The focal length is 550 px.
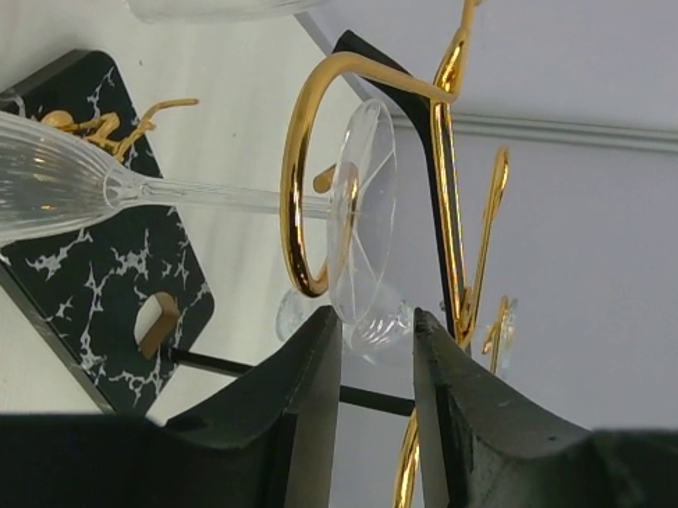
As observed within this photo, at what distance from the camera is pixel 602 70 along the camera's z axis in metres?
0.71

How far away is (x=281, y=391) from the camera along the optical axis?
0.292 ft

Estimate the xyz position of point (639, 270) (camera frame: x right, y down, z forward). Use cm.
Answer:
(50.2, 2.8, 87.6)

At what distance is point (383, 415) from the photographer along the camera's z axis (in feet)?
3.23

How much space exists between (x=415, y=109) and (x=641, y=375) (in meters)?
0.83

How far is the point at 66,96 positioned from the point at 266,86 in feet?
0.94

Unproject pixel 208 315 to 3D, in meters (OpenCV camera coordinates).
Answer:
(-0.124, 0.058, 0.526)

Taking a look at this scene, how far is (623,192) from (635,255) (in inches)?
4.28

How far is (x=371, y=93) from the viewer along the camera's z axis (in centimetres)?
92.4

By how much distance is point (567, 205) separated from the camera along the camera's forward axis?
36.32 inches

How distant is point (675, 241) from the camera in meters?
0.86

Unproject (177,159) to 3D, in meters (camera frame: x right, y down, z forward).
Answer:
(-0.138, -0.081, 0.476)

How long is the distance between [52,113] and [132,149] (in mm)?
72

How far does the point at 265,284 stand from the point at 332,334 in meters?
0.55

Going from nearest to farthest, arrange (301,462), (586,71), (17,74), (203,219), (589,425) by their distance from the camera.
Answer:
1. (301,462)
2. (17,74)
3. (203,219)
4. (586,71)
5. (589,425)

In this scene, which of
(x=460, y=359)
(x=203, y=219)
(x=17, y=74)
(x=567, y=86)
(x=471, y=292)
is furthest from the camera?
(x=567, y=86)

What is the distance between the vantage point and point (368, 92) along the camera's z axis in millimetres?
908

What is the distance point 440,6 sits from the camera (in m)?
0.62

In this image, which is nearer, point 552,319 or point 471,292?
point 471,292

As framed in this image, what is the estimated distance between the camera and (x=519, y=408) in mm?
80

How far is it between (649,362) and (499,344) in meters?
0.58

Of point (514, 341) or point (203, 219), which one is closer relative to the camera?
point (203, 219)

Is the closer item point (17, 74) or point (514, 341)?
point (17, 74)
